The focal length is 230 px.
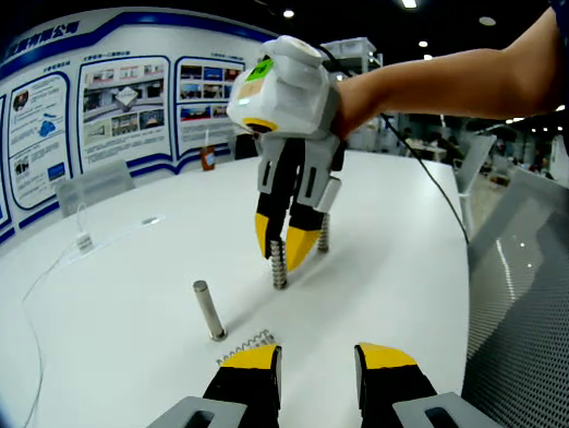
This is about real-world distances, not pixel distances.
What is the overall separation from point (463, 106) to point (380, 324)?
0.25 m

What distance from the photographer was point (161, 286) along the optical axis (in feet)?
0.82

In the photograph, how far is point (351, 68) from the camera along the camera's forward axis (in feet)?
7.59

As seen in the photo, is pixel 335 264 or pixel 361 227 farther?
pixel 361 227

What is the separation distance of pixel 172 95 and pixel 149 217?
2.03m

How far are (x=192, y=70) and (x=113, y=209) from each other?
6.760 feet

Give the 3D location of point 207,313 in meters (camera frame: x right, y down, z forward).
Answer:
(-0.064, 0.078, 0.166)

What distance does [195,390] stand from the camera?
0.13 metres

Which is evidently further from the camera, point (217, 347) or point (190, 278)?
point (190, 278)

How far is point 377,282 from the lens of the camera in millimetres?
240

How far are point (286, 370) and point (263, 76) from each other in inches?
8.47

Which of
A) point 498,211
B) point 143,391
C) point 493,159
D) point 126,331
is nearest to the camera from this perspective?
point 143,391

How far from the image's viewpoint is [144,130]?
5.907 ft

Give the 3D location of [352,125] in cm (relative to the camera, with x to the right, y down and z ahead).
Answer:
(6.0, -8.3, 19.5)

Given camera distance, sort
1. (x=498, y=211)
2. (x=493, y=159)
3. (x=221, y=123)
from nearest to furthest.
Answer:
(x=498, y=211)
(x=221, y=123)
(x=493, y=159)

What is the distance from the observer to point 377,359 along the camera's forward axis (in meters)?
0.08

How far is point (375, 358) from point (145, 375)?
184mm

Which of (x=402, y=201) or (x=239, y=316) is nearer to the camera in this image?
(x=239, y=316)

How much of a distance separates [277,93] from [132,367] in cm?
25.0

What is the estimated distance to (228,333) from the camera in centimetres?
18.5

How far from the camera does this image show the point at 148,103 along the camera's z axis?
1.74 metres

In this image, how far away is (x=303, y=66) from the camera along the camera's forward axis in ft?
0.44

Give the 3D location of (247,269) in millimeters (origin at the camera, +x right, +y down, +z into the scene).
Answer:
(-47, 68, 283)
